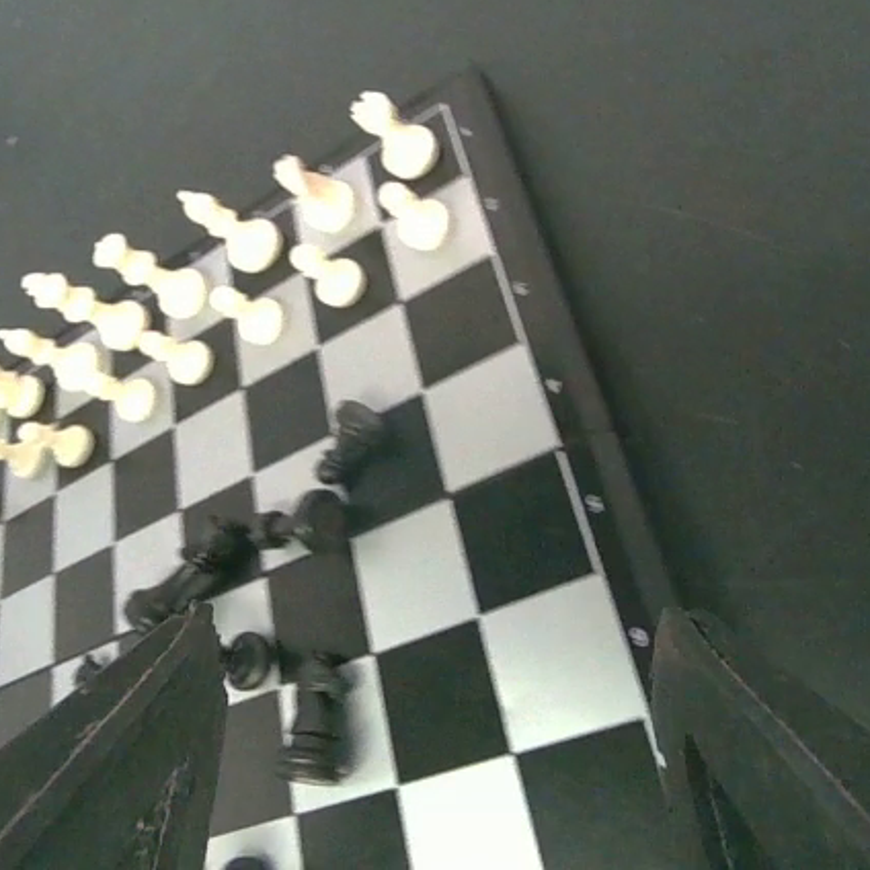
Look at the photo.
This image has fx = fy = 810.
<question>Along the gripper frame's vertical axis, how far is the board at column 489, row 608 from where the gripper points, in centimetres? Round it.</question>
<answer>For the arm to point straight at the board at column 489, row 608, its up/down shift in the tool frame is 6 centimetres down.</answer>
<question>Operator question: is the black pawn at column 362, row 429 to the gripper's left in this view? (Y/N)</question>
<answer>Y.</answer>
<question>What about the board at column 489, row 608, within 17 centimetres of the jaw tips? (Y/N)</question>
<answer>Y.</answer>
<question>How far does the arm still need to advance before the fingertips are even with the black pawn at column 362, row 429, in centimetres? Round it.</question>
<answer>The axial distance from the jaws to the black pawn at column 362, row 429 is 12 centimetres.</answer>
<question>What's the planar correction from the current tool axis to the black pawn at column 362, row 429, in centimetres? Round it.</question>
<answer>The sideways and vertical offset from the gripper's axis to the black pawn at column 362, row 429 is 2 centimetres to the left and 4 centimetres down.</answer>
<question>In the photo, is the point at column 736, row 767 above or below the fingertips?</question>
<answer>The point at column 736, row 767 appears below the fingertips in the photo.</answer>
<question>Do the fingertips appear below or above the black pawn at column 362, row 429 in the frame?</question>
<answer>The fingertips appear below the black pawn at column 362, row 429 in the frame.</answer>
